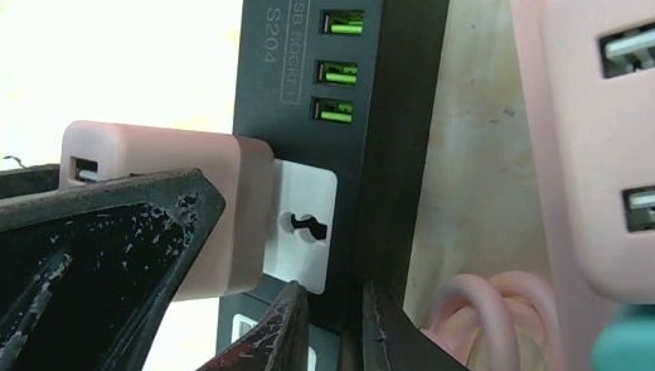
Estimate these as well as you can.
Of point (208, 35) and point (472, 250), the camera is farther from point (208, 35).
Measured from the camera, the white socket @ (304, 225) is 14.6 cm away.
The camera depth at point (265, 168) is 14.4 cm.
Measured from the camera, the farther of point (461, 322) and point (111, 165) is point (461, 322).
When point (102, 170) and point (394, 288) are compared by camera distance, the farther is point (394, 288).
